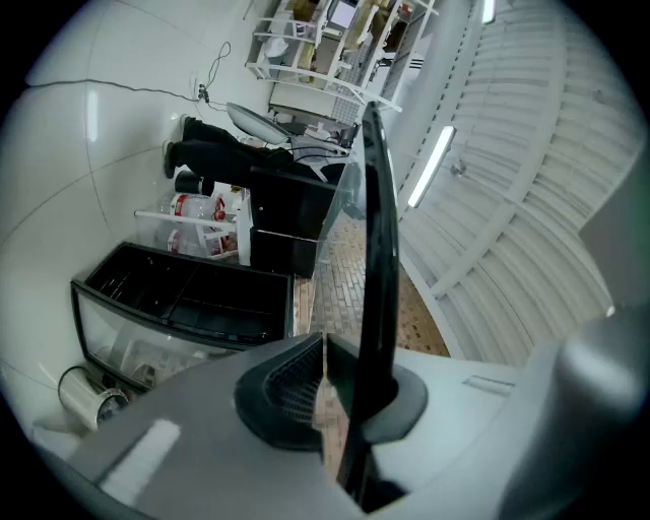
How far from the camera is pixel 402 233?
2655 millimetres

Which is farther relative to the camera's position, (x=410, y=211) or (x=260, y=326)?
(x=410, y=211)

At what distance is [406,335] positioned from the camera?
1.088 m

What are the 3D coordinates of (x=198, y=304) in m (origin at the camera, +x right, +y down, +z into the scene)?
(-0.733, 0.259, 0.720)

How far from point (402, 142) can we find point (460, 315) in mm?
2951

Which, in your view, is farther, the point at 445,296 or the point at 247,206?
the point at 445,296

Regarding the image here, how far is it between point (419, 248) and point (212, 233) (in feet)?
8.561

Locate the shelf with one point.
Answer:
[323,79]

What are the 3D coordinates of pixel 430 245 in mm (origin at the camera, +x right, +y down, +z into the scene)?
(1567, -215, 2029)

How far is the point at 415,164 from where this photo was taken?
2.378 metres

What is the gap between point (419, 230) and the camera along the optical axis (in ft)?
7.401

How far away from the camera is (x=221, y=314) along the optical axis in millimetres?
738

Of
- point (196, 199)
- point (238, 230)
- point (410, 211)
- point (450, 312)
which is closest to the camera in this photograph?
point (238, 230)

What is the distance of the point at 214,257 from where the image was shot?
85.0 cm

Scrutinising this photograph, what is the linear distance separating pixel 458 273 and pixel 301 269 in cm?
174.4

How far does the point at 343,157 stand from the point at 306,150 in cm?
21.1

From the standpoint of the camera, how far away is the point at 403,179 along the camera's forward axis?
267.1cm

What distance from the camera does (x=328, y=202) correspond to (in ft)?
2.359
